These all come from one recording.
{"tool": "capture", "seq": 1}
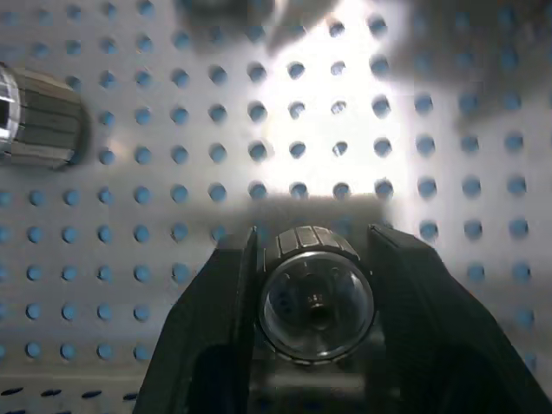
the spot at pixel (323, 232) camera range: 12.1 cm.
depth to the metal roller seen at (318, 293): 9.4 cm.
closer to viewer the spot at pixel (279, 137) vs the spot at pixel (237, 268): The spot at pixel (237, 268).
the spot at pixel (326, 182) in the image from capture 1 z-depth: 12.8 cm.
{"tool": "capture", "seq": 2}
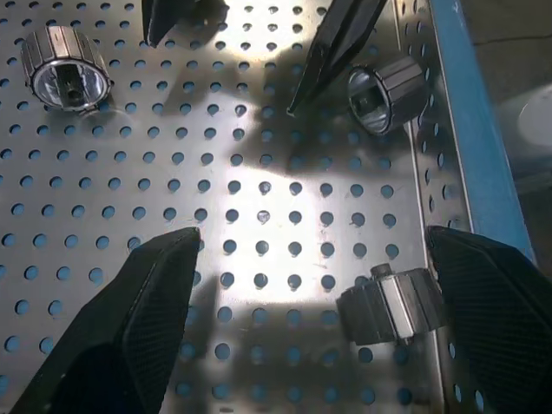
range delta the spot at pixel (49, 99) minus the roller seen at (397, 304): 5.0 cm.
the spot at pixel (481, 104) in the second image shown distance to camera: 18.8 cm.
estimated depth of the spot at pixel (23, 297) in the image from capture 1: 13.9 cm.
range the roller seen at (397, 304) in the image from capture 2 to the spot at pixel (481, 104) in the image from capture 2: 13.6 cm.
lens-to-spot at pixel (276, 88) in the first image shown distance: 13.2 cm.
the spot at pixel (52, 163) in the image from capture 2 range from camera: 17.1 cm.
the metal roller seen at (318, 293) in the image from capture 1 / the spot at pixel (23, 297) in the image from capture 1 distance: 12.5 cm.
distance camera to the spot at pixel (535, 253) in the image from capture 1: 11.8 cm.
